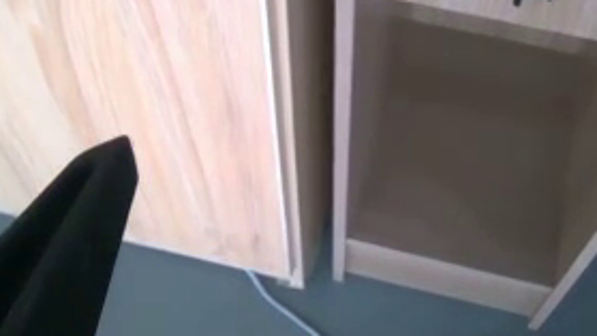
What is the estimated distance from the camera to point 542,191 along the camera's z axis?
934 mm

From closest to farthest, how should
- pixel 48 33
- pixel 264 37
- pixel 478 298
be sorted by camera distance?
pixel 264 37
pixel 48 33
pixel 478 298

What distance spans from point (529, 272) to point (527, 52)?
14.80 inches

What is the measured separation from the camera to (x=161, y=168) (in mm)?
733

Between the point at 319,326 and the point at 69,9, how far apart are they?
584mm

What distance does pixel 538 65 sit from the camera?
105.8 centimetres

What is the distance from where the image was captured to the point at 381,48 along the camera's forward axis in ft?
2.493

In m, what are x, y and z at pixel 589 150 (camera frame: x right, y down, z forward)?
(0.356, -0.019, 0.838)

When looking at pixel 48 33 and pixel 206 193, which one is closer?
pixel 48 33

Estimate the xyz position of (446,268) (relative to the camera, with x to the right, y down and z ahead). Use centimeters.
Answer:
(19.1, 13.2, 89.4)

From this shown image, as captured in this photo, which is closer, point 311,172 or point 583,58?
point 311,172

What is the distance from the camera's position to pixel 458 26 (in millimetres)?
1075

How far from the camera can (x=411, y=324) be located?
0.980m

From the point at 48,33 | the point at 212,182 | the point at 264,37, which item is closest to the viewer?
the point at 264,37

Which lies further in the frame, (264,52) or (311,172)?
(311,172)

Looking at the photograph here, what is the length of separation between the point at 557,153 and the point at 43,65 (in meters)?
0.682

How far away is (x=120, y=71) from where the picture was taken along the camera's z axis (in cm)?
61.5

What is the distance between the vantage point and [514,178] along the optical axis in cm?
94.6

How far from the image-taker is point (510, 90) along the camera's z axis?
3.386 feet

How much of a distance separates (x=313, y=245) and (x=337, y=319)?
0.411 ft

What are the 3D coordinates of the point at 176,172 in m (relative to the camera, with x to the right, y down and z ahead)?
(-0.125, 0.006, 0.735)

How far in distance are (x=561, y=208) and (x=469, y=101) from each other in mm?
209

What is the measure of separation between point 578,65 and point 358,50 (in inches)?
21.16
